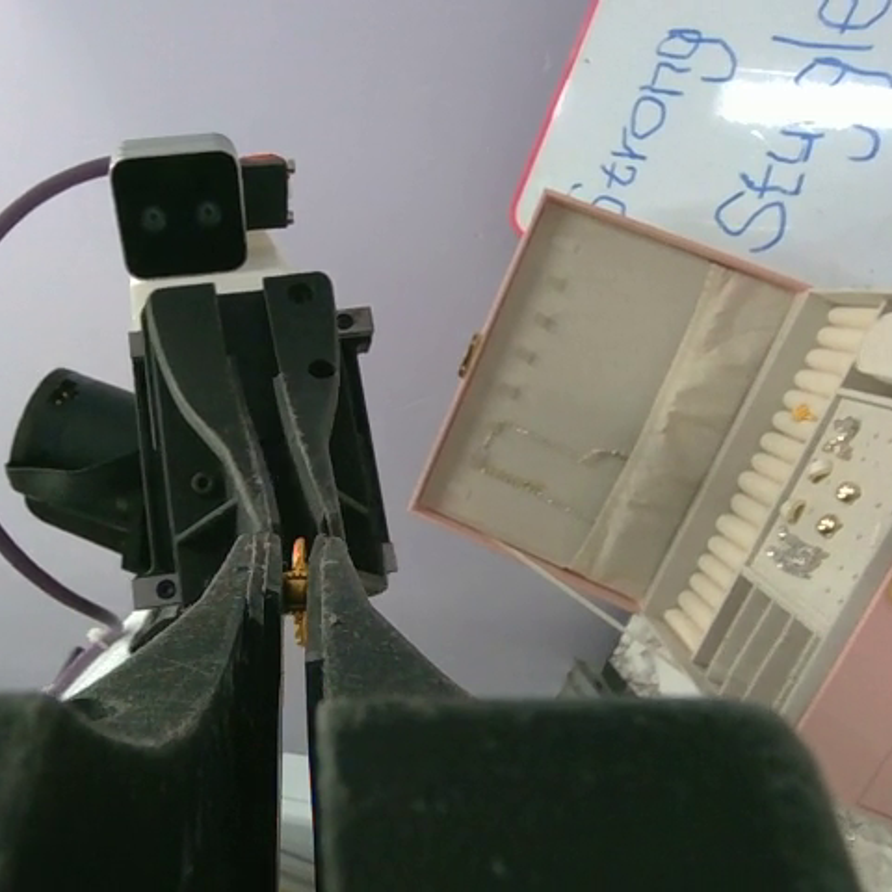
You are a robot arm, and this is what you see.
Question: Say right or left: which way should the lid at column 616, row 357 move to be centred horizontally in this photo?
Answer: Left

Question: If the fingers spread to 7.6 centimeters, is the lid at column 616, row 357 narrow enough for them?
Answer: No

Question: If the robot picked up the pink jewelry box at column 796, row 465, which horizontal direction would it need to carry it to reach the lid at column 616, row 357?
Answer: Left

